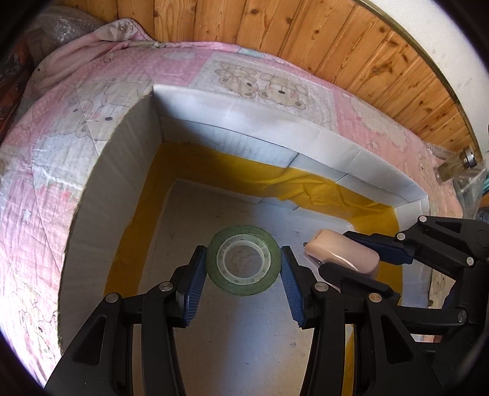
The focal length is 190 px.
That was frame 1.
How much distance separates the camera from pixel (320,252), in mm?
123 mm
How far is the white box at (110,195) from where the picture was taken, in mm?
73 mm
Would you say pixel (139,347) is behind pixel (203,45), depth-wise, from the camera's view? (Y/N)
N
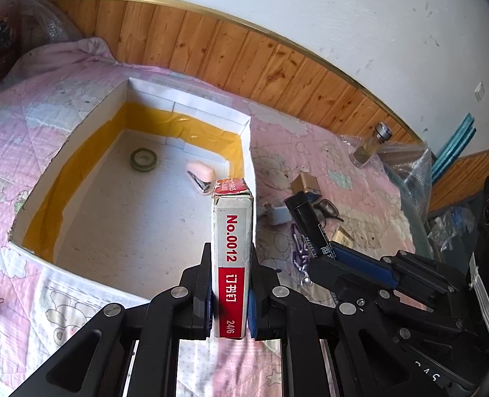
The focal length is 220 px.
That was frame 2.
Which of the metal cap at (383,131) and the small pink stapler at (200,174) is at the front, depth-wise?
The small pink stapler
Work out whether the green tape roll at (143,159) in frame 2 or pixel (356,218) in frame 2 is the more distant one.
Pixel (356,218) in frame 2
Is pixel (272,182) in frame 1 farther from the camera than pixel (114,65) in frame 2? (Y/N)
N
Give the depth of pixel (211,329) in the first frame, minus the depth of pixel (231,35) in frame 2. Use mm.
-341 mm
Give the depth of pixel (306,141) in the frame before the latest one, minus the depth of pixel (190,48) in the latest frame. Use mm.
-420 mm
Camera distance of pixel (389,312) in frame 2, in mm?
80 mm
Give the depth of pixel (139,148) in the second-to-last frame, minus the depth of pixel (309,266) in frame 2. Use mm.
-33 mm
